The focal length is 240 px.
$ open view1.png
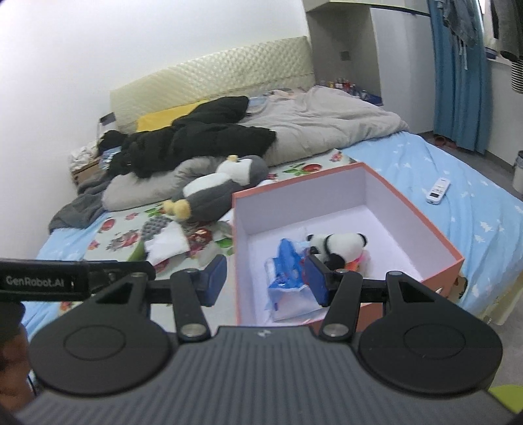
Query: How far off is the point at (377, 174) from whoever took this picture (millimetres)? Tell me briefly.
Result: Estimated at 456 mm.
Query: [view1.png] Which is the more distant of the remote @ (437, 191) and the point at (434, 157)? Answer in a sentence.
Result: The point at (434, 157) is the farther one.
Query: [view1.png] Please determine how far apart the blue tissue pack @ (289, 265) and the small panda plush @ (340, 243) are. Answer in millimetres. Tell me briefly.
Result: 89 mm
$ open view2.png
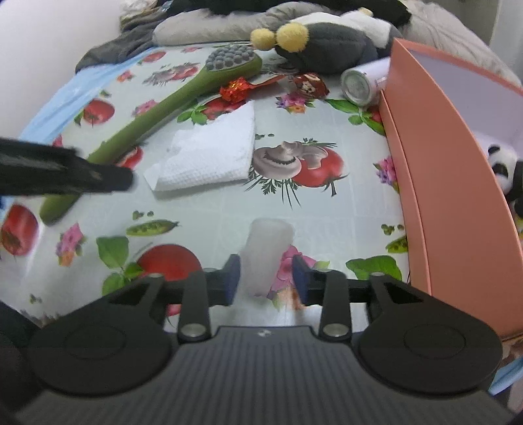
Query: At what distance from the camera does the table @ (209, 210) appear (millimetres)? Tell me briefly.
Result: 236 mm or so.
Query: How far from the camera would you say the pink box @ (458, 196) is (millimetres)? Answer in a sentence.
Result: It's 123 mm away.
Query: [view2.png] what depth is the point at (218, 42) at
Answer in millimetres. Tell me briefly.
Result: Approximately 540 mm.
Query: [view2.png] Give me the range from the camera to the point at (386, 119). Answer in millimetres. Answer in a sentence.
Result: It's about 283 mm away.
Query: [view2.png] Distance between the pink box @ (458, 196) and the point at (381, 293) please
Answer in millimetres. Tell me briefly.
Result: About 103 mm.
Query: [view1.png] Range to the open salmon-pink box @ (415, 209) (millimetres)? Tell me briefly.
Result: Approximately 340 mm.
